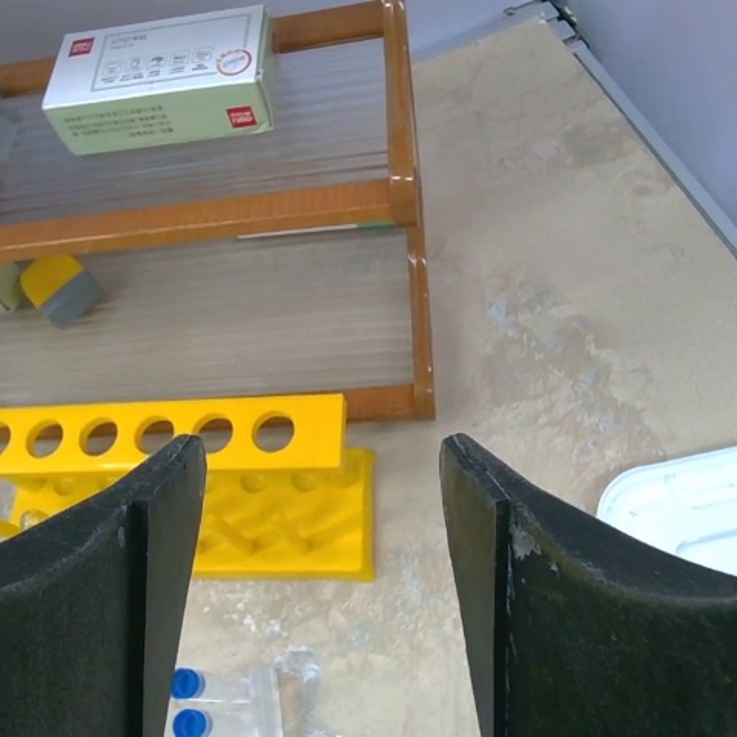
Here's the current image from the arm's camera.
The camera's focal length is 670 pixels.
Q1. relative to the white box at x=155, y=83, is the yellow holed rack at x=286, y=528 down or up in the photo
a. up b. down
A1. b

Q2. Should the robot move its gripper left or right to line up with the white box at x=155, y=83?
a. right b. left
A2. b

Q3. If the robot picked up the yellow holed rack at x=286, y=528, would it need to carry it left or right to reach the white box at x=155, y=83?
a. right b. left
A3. b

